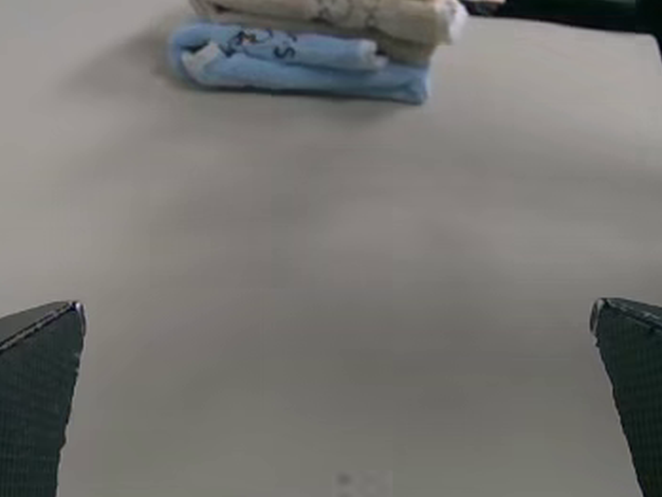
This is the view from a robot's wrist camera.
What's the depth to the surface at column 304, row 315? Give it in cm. 26.5 cm
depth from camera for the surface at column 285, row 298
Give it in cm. 27.3 cm
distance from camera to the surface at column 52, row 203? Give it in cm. 32.2 cm
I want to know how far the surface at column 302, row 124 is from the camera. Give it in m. 0.429 m
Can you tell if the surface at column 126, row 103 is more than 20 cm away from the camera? yes
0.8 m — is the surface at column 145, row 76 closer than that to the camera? yes
